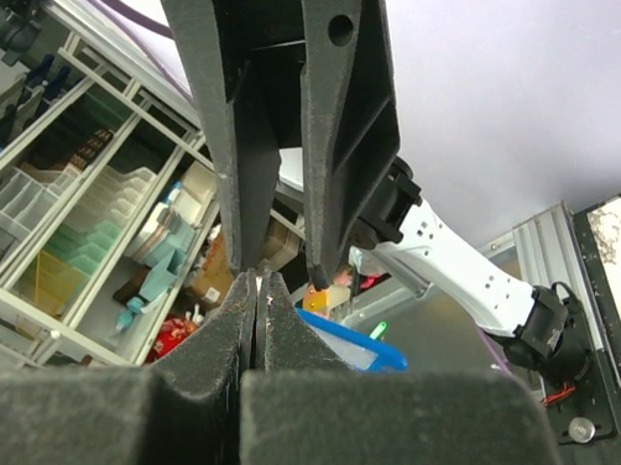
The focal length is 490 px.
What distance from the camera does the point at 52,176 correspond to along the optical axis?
220.3cm

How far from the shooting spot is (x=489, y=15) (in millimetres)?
645

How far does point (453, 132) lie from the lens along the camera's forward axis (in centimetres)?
77.9

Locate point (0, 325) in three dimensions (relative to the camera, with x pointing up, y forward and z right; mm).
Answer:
(-399, 1994, -1321)

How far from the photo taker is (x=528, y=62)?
68.1 cm

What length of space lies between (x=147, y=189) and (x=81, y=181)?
365 millimetres

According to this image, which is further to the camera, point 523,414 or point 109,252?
point 109,252

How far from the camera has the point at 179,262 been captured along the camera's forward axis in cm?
233.3

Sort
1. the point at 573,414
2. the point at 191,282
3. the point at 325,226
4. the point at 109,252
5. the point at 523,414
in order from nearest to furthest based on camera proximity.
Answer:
the point at 523,414 < the point at 325,226 < the point at 573,414 < the point at 109,252 < the point at 191,282

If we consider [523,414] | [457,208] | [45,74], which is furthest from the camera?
[45,74]

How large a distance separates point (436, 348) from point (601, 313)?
0.904 feet

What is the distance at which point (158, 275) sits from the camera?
2.25 metres

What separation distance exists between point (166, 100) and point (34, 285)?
1483 mm

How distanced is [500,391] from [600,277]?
78.1 cm

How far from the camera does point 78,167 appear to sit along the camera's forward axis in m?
2.29

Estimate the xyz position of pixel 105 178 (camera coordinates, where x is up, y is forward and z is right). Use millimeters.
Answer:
(279, 2445, -1061)

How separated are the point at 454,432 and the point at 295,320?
70mm

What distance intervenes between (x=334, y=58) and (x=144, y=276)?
2.38 meters

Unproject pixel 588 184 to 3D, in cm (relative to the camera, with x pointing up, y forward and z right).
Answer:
(7.7, 80.2, 44.7)

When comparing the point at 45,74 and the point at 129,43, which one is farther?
the point at 45,74

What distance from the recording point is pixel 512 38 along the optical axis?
26.04 inches

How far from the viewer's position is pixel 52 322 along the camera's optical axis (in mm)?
1807
